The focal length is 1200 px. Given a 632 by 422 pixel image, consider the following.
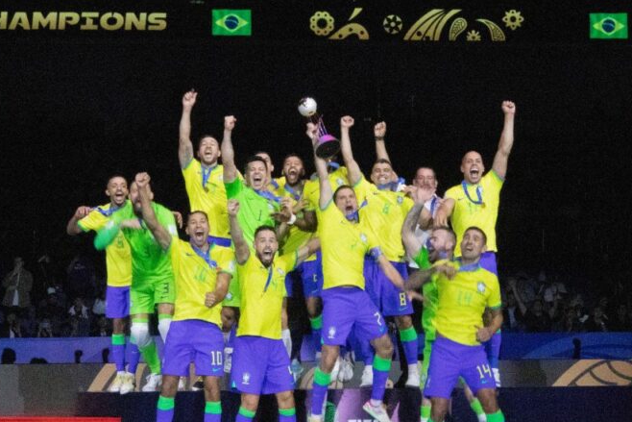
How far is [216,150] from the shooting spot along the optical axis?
1057 centimetres

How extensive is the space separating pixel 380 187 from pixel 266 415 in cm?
220

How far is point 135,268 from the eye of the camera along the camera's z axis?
10.5 meters

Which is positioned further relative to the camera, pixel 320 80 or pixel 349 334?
pixel 320 80

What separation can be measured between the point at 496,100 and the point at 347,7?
3716 mm

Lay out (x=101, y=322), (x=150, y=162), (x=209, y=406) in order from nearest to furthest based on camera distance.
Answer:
1. (x=209, y=406)
2. (x=101, y=322)
3. (x=150, y=162)

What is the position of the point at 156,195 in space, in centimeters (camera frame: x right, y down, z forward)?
(-257, -25, 1942)

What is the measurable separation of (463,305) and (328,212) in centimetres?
143

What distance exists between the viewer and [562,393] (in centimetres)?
1037

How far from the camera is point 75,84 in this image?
20.9 metres

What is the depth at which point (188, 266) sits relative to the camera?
9688 millimetres

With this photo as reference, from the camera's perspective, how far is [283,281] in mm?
9712

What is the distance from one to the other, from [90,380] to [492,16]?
29.6 feet

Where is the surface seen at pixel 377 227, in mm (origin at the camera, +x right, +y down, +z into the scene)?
(531, 140, 10313)

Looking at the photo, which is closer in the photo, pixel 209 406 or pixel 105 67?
pixel 209 406

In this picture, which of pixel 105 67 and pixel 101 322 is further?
pixel 105 67

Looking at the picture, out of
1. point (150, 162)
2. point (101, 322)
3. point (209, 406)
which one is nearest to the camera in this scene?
point (209, 406)

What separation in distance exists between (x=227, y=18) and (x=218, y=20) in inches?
5.5

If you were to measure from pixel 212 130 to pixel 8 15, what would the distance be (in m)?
3.86

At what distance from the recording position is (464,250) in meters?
9.05

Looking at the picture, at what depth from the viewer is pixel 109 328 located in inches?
611

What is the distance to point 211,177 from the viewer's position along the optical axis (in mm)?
10766

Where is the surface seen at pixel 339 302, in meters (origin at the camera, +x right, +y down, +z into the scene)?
(0.19, 0.74, 9.72)
